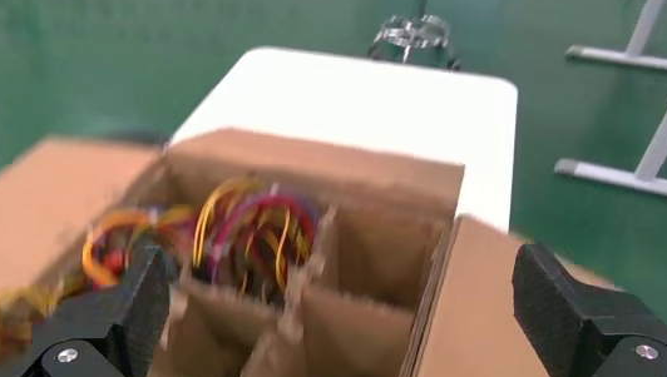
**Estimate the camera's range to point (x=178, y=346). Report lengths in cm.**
Approximately 35.5 centimeters

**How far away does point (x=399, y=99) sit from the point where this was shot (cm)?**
Approximately 104.5 centimeters

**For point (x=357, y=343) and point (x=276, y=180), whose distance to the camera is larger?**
Point (x=276, y=180)

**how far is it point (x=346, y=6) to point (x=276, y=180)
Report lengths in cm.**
Approximately 277.6 centimeters

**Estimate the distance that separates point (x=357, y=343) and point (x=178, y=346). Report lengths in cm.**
Approximately 12.2 centimeters

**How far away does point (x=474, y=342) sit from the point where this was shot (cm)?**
Approximately 31.4 centimeters

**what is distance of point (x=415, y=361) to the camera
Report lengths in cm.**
Approximately 31.1 centimeters

